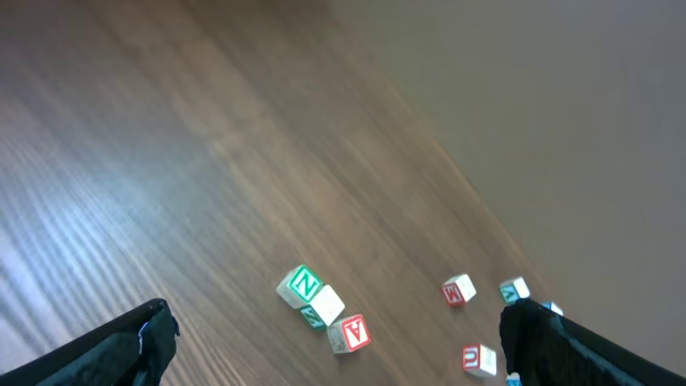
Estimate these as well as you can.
Prompt: Which edge of the image, left or right, should be trimmed inward to remove the green-faced cube at 301,284 while keeping the red-faced cube at 458,288?
Response: left

Prompt: If a robot asked for the item further right, in the camera's view, chose wrongly, which did it take, the red-faced cube at 458,288 or the green-faced cube at 301,284?
Response: the green-faced cube

